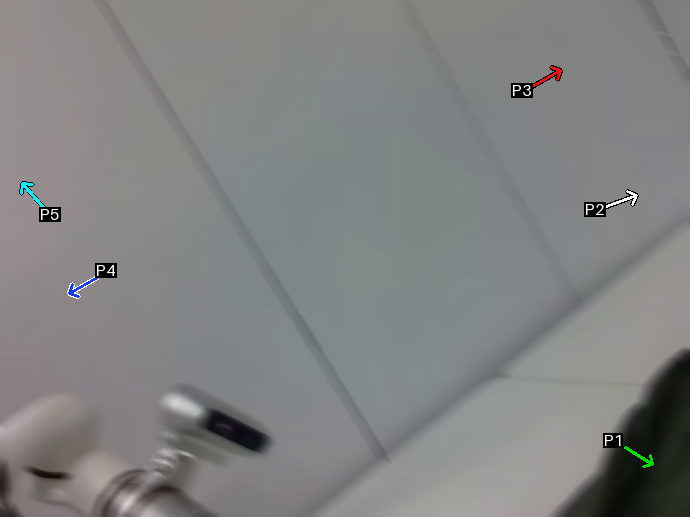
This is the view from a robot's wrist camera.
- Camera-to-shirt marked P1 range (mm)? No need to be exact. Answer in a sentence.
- It's about 512 millimetres away.
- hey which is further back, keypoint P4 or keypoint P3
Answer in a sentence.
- That would be keypoint P3.
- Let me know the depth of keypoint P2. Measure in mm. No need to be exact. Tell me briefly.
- 1062 millimetres from the camera.
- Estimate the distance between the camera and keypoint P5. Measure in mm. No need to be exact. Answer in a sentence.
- It's roughly 791 millimetres from the lens.
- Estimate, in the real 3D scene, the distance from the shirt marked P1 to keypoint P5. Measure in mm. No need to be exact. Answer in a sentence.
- The distance is about 732 millimetres.
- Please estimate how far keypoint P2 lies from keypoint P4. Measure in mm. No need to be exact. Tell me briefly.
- Roughly 855 millimetres in a straight line.
